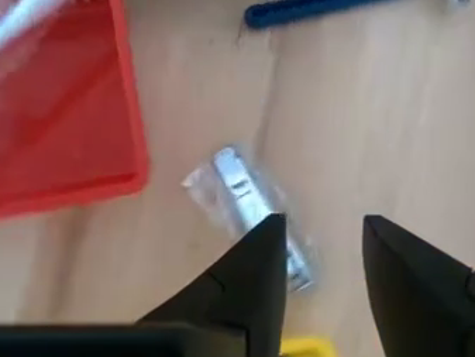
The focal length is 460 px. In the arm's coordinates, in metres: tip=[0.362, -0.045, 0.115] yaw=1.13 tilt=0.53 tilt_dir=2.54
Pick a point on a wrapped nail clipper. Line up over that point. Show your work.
Wrapped nail clipper: at (251, 208)
Where the gripper would land: (286, 239)
Error right in the image ≈ -0.017 m
Error up in the image ≈ 0.015 m
Image right, in the arm's axes = (cos(yaw), sin(yaw)) = (cos(1.13), sin(1.13)) = (0.427, 0.904)
Image up, in the arm's axes = (-sin(yaw), cos(yaw)) = (-0.904, 0.427)
Move = error right × image right + error up × image up = -0.017 × (0.427, 0.904) + 0.015 × (-0.904, 0.427) = (-0.021, -0.009) m
New position = tip + move = (0.362, -0.045) + (-0.021, -0.009) = (0.341, -0.054) m
Length of the move = √((-0.021)² + (-0.009)²) = 0.023 m
Lined up to begin with (within 0.02 m)? 0.023 ≥ 0.02, so no
